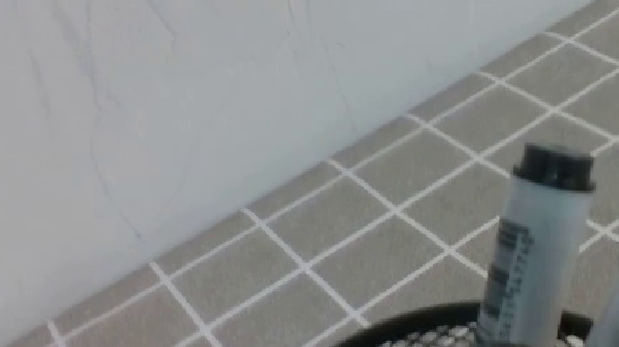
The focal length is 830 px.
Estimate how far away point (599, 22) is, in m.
0.443
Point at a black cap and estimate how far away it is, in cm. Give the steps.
Location: (560, 167)
Edge pixels: (523, 159), (588, 173)
Size in pixels = sqrt((588 - 523)**2 + (173 - 159)**2) = 66 px
Physical size ~ 1.2 cm
Depth = focal length * physical size / size in pixels = 830 * 1.2 / 66 = 15.1 cm
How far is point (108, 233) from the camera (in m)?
0.361
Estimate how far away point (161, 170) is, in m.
0.362
